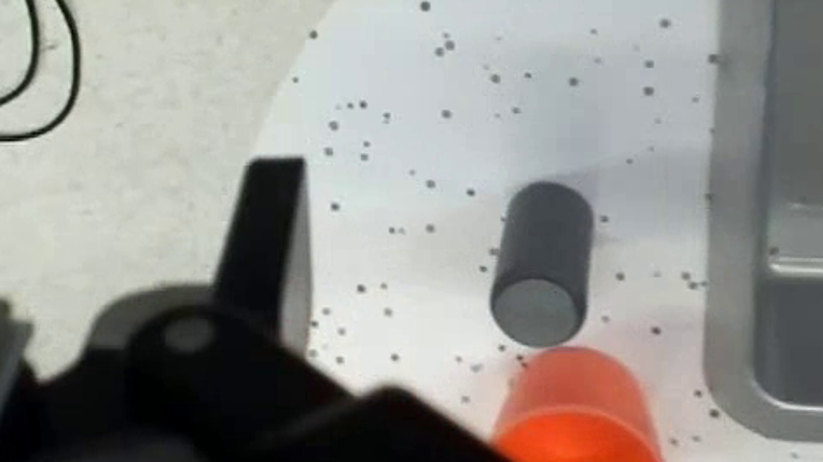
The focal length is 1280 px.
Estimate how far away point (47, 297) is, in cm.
113.2
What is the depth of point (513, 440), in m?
0.38
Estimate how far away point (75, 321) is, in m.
1.14
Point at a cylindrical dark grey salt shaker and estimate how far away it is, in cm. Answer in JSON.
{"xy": [541, 278], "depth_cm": 35.2}
